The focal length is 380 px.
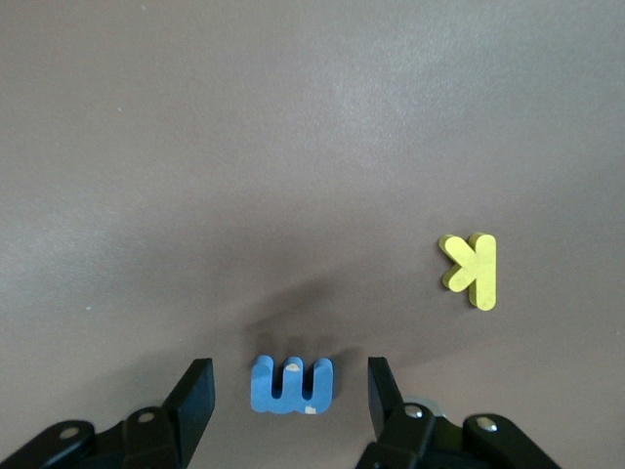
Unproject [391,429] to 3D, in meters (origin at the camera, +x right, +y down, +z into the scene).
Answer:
(0.021, 0.053, 0.103)

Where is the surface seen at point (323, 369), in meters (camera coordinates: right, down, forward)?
(0.004, 0.060, 0.169)

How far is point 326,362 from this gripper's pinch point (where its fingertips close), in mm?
19

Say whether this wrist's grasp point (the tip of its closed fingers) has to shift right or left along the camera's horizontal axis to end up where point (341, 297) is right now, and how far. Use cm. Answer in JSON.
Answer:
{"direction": "right", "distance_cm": 2.3}

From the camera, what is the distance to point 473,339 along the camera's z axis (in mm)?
175

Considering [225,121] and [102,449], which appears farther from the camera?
[225,121]

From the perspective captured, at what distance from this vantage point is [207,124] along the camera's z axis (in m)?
0.159

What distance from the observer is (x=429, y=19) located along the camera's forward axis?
15.4cm

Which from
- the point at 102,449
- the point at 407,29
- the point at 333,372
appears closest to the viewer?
the point at 102,449

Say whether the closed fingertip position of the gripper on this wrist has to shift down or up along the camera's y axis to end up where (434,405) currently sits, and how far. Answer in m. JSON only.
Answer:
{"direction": "down", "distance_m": 0.021}

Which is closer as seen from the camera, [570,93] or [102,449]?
[102,449]

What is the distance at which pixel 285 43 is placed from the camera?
0.508 feet

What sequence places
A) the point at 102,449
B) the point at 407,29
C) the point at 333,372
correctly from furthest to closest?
1. the point at 333,372
2. the point at 407,29
3. the point at 102,449

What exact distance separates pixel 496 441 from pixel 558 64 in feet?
0.491

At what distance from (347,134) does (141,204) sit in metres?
0.094

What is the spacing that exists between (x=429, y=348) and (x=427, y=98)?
0.367 feet

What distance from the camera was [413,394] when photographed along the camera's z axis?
17.9cm

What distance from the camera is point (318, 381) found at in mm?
170

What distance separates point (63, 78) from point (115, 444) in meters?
0.143

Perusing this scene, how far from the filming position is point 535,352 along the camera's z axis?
0.176 meters

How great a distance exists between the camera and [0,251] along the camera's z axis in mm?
167

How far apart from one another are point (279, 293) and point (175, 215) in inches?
2.26

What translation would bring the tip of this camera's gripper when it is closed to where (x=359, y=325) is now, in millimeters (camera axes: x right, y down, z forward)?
(32, -19, 10)

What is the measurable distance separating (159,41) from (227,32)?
0.028 meters

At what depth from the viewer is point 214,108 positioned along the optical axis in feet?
0.520

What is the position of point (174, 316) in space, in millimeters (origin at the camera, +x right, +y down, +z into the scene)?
(-64, 36, 172)
